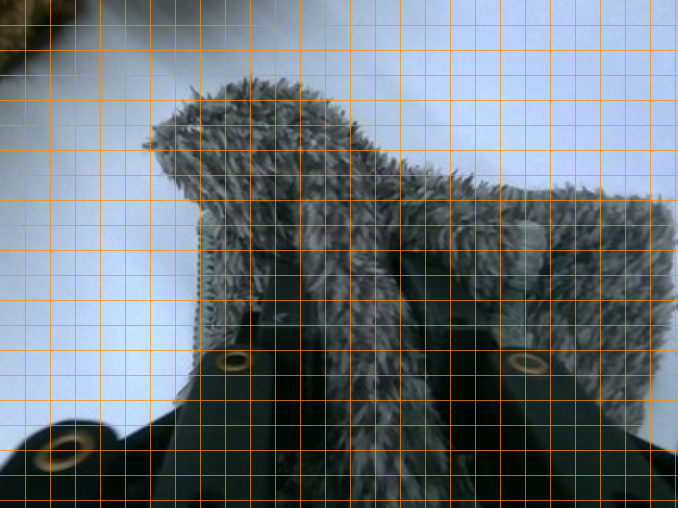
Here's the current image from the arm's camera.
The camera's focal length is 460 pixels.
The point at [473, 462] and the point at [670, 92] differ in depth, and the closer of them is the point at [473, 462].
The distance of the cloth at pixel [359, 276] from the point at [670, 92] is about 133 millimetres.
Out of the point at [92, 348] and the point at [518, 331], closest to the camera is the point at [518, 331].
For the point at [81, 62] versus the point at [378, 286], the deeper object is the point at [81, 62].
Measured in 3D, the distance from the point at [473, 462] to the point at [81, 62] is 182 millimetres.
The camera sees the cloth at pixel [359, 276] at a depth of 82 millimetres.
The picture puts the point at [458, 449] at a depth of 72 millimetres.
